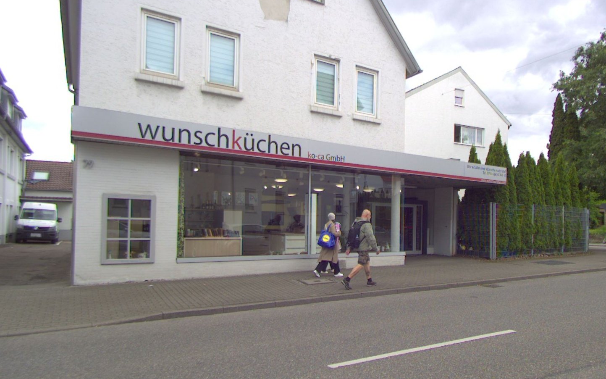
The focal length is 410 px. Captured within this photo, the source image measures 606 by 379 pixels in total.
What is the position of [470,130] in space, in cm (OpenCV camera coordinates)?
(1366, -462, 3287)

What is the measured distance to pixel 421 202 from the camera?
17.8 metres

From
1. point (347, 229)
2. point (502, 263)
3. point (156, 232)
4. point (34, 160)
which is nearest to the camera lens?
point (347, 229)

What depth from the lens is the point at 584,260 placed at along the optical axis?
47.0 feet

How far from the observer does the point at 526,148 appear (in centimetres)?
1718

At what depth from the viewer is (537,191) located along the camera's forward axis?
55.8 ft

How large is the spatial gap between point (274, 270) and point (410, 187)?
1076 cm

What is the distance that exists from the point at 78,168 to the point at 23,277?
270 cm

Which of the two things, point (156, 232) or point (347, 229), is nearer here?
point (347, 229)

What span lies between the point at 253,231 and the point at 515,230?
10.4 metres

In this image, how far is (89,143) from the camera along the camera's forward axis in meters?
9.37

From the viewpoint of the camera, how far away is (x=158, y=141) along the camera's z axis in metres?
9.53

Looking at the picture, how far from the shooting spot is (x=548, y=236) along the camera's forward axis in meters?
17.2

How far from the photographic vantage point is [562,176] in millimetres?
18130

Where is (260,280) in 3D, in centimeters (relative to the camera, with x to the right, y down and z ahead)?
(-100, 206, 974)

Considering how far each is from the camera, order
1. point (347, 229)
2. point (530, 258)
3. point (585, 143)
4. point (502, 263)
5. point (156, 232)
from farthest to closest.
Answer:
1. point (585, 143)
2. point (530, 258)
3. point (502, 263)
4. point (156, 232)
5. point (347, 229)

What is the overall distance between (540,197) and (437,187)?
4.40 meters

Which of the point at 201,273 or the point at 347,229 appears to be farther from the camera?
the point at 201,273

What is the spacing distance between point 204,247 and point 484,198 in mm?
11122

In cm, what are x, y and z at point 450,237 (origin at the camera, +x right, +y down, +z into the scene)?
(628, 194, 1706)

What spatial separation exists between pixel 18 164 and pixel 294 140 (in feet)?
98.9

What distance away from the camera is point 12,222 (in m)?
29.0

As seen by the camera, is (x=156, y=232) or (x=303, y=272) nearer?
(x=156, y=232)
